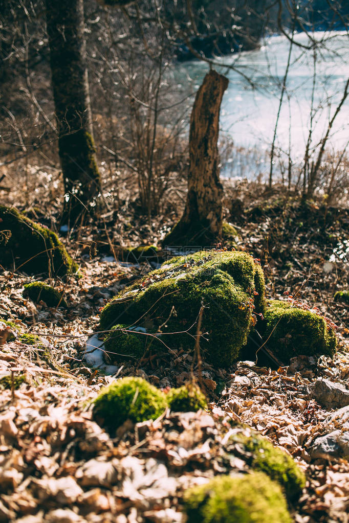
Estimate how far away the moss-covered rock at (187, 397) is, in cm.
231.4
